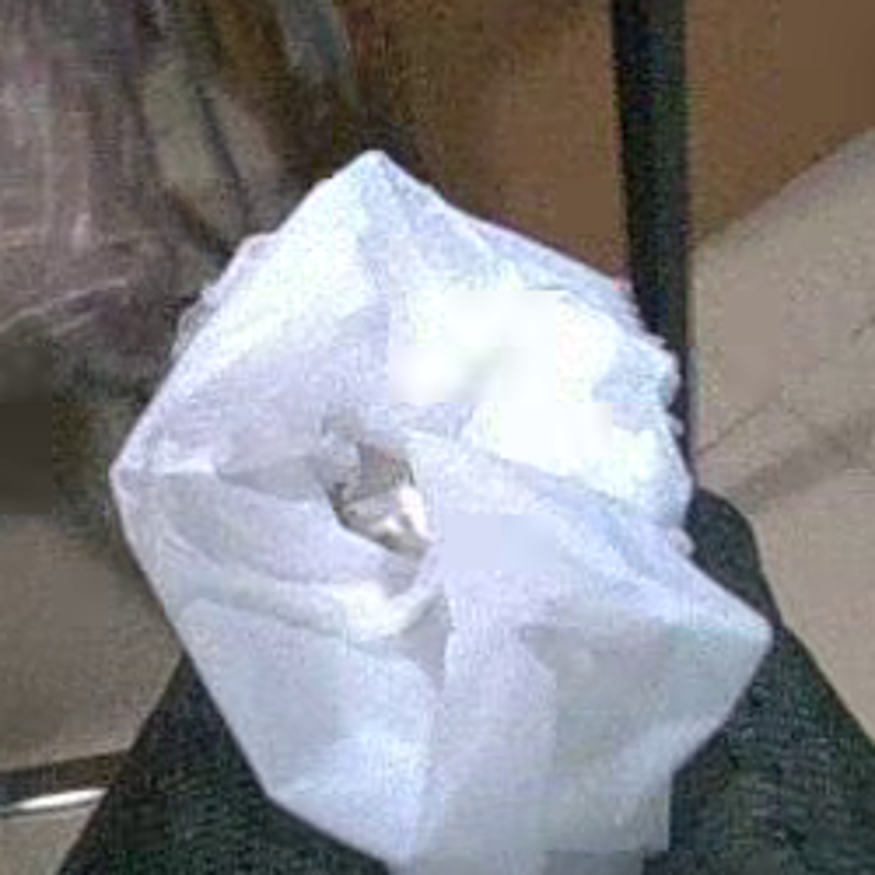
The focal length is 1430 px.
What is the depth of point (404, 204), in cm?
7.4
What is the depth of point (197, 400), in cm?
6.7
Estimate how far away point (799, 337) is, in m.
0.890
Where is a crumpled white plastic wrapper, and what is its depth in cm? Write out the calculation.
Position in the image: (418, 561)
Endpoints: (254, 767), (677, 438)
Apparent size = sqrt((677 - 254)**2 + (767 - 438)**2) = 536 px
Actual size ~ 2.6 cm
Distance from the camera = focal length * actual size / apparent size = 1430 * 2.6 / 536 = 6.9 cm
